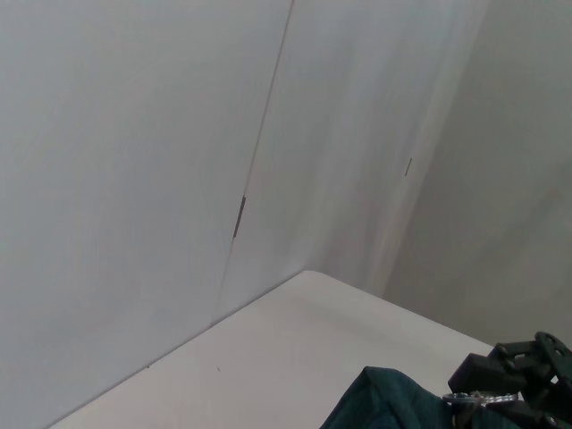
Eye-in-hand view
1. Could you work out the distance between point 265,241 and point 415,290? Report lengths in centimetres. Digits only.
110.8
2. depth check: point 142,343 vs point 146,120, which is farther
point 142,343
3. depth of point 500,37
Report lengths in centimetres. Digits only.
141.4
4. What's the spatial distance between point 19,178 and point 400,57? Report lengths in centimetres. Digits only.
65.0
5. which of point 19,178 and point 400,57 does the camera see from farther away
point 400,57
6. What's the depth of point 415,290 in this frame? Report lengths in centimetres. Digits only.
161.4
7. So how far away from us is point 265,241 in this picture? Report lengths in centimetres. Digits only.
60.4
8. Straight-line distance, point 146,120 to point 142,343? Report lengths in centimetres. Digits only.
20.5
